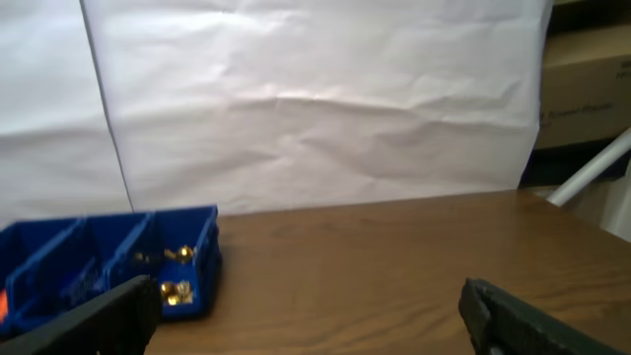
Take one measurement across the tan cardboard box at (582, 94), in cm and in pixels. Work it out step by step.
Actual span ≈ 24.0 cm
Edges: (582, 31), (582, 141)
Span in the image = 141 - 31 = 110 px
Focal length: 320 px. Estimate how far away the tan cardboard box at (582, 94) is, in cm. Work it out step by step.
Depth = focal length * actual span / span in the image = 320 * 24.0 / 110 = 69.8 cm
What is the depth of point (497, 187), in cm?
67.9
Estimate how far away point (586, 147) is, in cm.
77.8
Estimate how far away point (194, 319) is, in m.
0.385
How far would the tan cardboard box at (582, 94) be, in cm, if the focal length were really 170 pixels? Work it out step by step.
Depth = focal length * actual span / span in the image = 170 * 24.0 / 110 = 37.1 cm
